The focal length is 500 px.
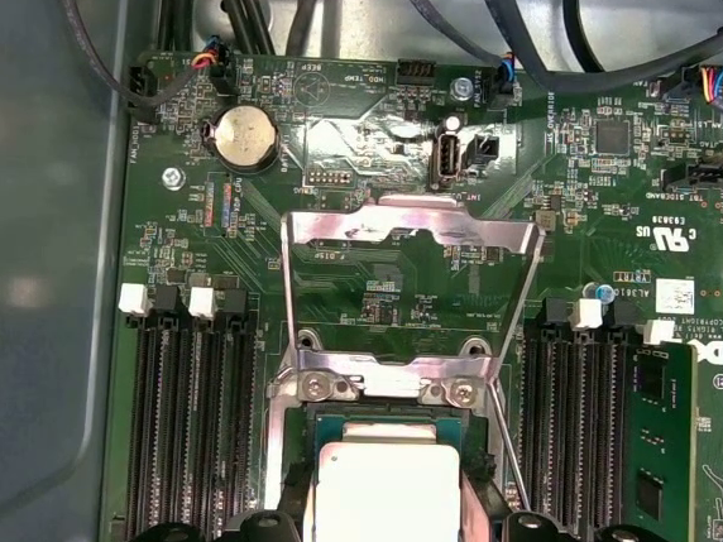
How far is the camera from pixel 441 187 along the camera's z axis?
6.57 inches

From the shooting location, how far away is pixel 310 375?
15.7 centimetres

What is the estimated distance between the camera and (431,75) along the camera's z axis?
16.7 centimetres

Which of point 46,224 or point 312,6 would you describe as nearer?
point 46,224

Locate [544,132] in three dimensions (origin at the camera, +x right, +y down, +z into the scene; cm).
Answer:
(6.2, -4.7, 16.9)

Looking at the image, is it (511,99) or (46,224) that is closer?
(46,224)

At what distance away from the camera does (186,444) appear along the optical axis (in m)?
0.159

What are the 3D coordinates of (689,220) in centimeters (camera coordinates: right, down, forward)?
(11.1, -1.7, 16.8)

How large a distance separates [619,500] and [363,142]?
143 millimetres

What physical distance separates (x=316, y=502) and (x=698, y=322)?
0.448ft

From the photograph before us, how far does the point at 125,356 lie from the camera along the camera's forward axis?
0.159 meters

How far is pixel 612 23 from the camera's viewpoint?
18.6cm

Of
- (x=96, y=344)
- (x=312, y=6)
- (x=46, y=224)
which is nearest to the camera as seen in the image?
(x=46, y=224)

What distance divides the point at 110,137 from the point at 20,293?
0.062 metres

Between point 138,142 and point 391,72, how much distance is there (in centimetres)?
8.8

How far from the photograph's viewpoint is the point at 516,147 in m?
0.169

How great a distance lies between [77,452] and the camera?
0.488 feet
